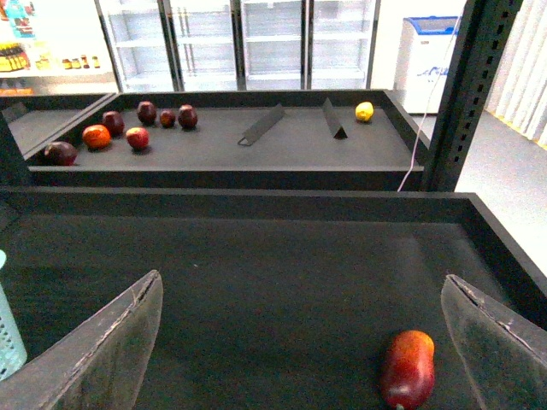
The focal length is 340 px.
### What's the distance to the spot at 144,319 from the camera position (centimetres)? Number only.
8.6

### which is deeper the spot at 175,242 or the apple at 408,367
spot at 175,242

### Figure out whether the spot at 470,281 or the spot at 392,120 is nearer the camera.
spot at 470,281

